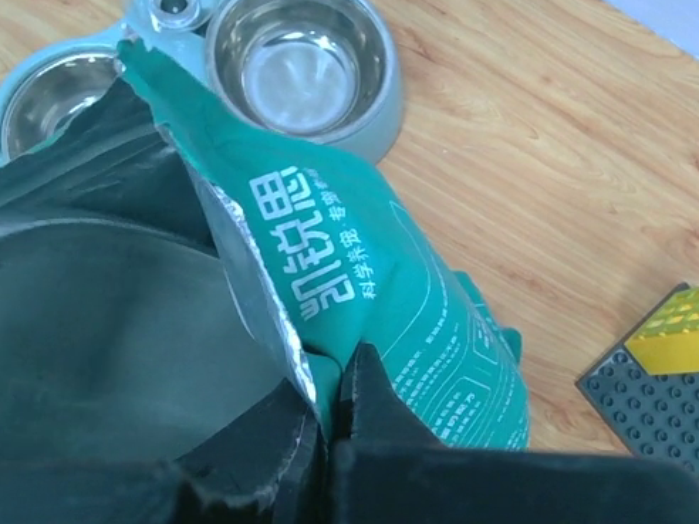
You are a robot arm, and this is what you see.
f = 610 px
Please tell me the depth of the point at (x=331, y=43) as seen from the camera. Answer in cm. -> Its depth is about 47.5 centimetres.
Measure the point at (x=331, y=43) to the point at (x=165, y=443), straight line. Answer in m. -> Straight line: 0.387 metres.
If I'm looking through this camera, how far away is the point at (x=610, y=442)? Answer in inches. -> Its depth is about 18.3 inches.
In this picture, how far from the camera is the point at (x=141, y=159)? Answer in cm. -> I'd say 13.6 centimetres.
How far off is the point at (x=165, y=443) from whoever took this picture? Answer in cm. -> I'd say 15.5 centimetres.
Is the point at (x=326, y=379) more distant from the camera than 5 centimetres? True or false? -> true
